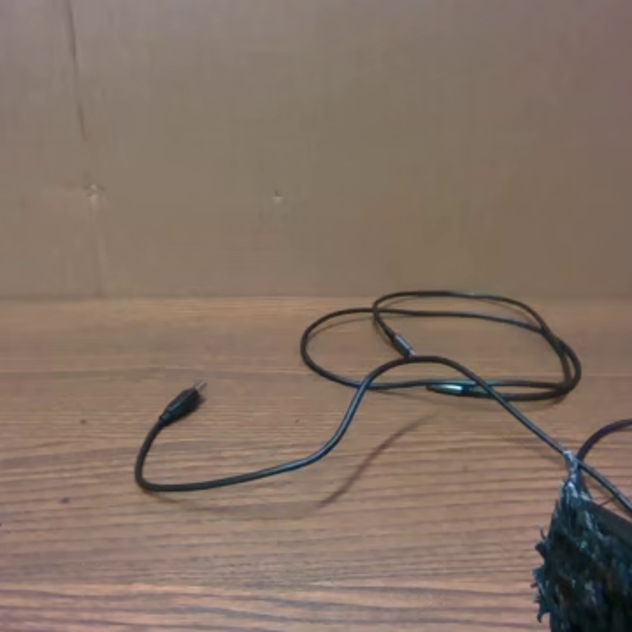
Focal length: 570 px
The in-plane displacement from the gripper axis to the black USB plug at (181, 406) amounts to 7.1 centimetres left and 17.3 centimetres down.
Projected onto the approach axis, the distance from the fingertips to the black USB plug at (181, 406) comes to 29.3 centimetres.
